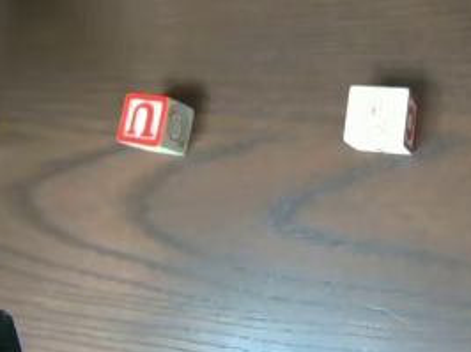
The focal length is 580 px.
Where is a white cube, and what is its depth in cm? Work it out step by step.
Location: (379, 126)
Edges: (345, 117), (416, 122)
Span in pixels = sqrt((416 - 345)^2 + (122 - 117)^2) = 71 px
Physical span ≈ 3.5 cm
Depth = focal length * physical span / span in pixels = 580 * 3.5 / 71 = 28.6 cm
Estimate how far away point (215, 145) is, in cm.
34.7
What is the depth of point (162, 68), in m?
0.37
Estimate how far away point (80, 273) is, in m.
0.36
